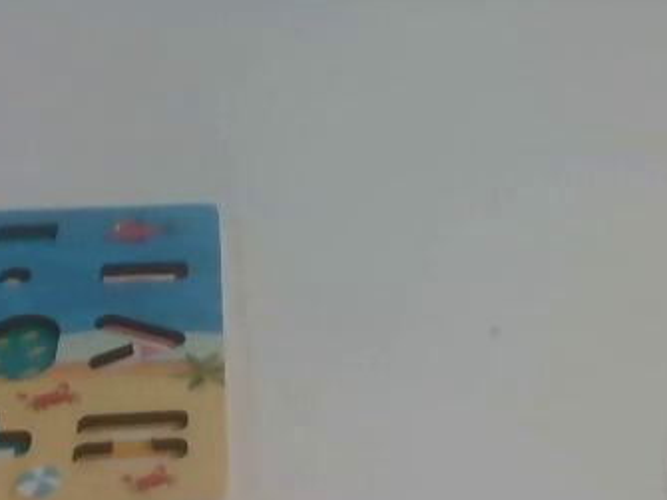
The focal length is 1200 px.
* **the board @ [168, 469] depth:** 38.7 cm.
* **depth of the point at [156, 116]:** 63.4 cm.
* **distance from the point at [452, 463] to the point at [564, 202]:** 18.9 cm.
